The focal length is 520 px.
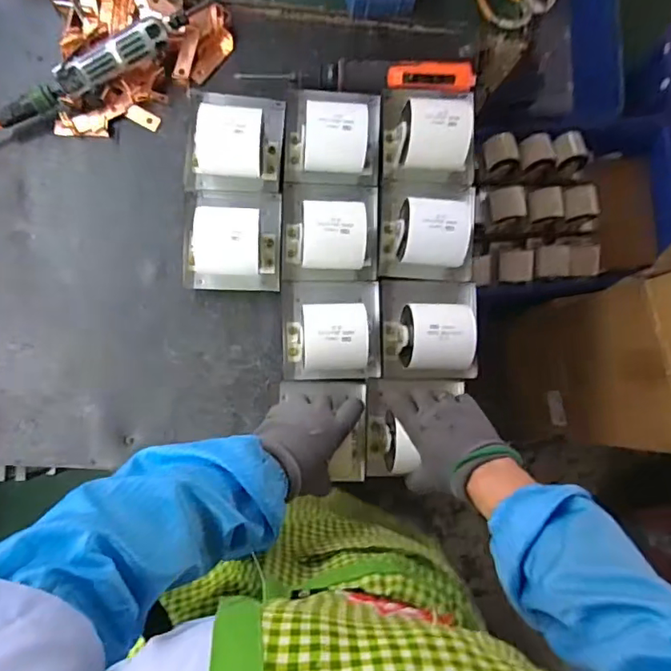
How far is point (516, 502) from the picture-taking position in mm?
446

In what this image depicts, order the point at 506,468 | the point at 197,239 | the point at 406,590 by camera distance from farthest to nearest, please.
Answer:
the point at 197,239 > the point at 506,468 > the point at 406,590

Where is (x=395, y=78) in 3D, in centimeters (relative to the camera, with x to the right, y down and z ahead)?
(7.4, -32.4, 67.8)

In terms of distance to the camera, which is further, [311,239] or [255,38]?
[255,38]

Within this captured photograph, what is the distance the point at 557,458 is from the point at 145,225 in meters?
1.242

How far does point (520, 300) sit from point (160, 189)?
0.988 meters

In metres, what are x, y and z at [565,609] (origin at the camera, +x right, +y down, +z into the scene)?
(0.161, 0.192, 0.365)

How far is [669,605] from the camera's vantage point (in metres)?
0.331

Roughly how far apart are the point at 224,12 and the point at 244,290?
0.365m

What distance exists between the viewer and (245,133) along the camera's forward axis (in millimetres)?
598

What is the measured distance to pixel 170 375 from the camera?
2.128 ft

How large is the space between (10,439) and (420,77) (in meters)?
0.681

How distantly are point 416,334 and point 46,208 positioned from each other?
0.492 m

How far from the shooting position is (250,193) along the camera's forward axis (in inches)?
26.63

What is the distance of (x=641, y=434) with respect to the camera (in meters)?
0.956

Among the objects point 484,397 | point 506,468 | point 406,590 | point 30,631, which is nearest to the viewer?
point 30,631

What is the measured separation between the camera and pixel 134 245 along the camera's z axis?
66.8cm

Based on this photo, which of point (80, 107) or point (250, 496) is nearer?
point (250, 496)

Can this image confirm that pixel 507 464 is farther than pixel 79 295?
No

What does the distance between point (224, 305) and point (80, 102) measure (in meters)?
0.313

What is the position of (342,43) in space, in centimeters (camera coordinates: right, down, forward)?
(0.8, -40.0, 73.3)

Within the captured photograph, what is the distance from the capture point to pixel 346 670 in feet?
0.716

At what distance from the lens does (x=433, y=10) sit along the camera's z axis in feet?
2.428
